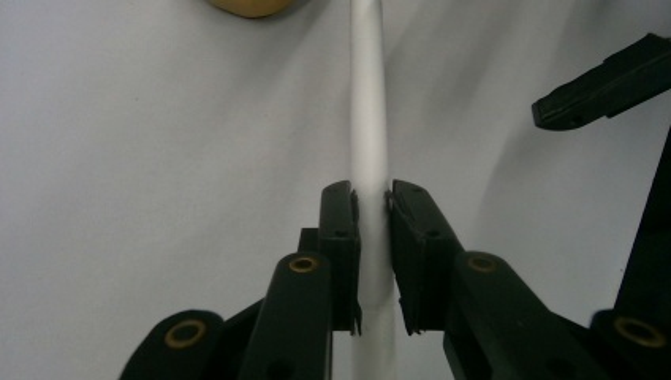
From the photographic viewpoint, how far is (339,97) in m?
0.167

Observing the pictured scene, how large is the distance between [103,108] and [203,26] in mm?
62

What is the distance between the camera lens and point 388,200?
0.093m

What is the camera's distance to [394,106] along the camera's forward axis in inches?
6.62

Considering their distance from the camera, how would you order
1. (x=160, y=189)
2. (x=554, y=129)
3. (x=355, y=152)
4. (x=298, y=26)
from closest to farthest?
(x=355, y=152) → (x=554, y=129) → (x=160, y=189) → (x=298, y=26)

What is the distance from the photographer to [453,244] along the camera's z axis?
2.88 inches

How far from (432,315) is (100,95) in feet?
0.556

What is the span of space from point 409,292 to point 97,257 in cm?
13.0

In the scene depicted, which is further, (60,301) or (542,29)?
(542,29)

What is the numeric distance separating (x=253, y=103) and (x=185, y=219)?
0.061 m

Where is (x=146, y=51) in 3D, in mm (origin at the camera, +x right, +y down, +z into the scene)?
(-91, -67, 165)

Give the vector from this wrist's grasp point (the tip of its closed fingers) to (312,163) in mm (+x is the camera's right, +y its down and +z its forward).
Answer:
(-21, -18, 45)

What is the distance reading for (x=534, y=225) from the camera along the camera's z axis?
158 mm

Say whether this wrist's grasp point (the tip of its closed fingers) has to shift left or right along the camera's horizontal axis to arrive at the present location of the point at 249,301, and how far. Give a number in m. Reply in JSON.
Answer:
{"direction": "left", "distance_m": 0.045}

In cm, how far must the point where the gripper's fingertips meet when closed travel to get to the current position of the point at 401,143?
6.2

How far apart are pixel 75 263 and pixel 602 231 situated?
233 millimetres

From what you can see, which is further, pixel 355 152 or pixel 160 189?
pixel 160 189

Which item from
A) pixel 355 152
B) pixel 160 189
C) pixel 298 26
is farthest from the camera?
pixel 298 26

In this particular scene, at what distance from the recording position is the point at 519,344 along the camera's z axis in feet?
0.166

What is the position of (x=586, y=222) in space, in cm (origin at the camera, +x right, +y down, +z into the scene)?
(11.9, 1.6, 16.0)

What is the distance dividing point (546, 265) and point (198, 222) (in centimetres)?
15.6

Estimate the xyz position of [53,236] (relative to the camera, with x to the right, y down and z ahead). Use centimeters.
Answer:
(-11.6, 2.0, 14.0)

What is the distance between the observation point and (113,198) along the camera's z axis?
0.480 ft

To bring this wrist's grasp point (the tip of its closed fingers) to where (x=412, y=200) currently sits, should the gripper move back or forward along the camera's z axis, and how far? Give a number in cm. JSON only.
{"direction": "back", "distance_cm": 2.5}

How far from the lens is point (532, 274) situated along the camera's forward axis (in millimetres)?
152

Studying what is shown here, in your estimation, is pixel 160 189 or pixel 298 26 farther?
pixel 298 26

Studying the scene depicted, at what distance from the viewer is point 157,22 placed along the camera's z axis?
0.557 ft
